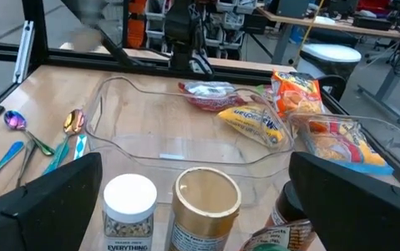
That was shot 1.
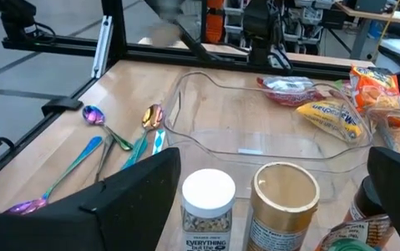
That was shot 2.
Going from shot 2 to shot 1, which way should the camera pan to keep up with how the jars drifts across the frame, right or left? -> left
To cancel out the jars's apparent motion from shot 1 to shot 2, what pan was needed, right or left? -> right
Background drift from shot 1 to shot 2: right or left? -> right
